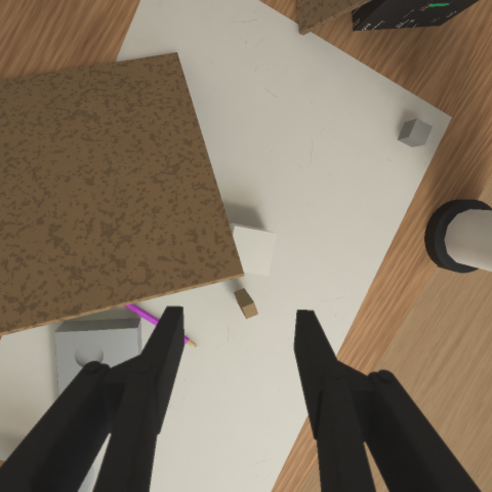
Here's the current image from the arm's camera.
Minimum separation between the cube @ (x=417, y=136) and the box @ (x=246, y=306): 9.8 inches
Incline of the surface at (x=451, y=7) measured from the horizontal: 90°
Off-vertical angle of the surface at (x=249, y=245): 90°
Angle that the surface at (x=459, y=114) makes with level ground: 0°
